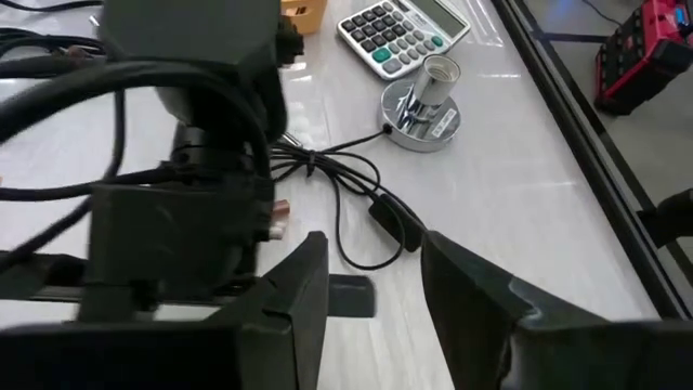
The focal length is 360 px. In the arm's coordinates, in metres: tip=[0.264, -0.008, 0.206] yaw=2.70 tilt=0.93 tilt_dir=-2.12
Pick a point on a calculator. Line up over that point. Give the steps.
Calculator: at (403, 30)
Where the gripper would land: (345, 316)
Offset right in the image ≈ 0.090 m
Offset up in the image ≈ 0.395 m
Image right, in the arm's axes = (cos(yaw), sin(yaw)) = (cos(2.70), sin(2.70)) = (-0.904, 0.427)
Image up, in the arm's axes = (-sin(yaw), cos(yaw)) = (-0.427, -0.904)
Move = offset right · image right + offset up · image up = 0.090 · (-0.904, 0.427) + 0.395 · (-0.427, -0.904) = (-0.250, -0.319) m
Goal = tip + move = (0.264, -0.008) + (-0.250, -0.319) = (0.014, -0.327) m
Distance to move = √((-0.250)² + (-0.319)²) = 0.405 m
Already lined up (within 0.02 m)? 0.405 ≥ 0.02, so no
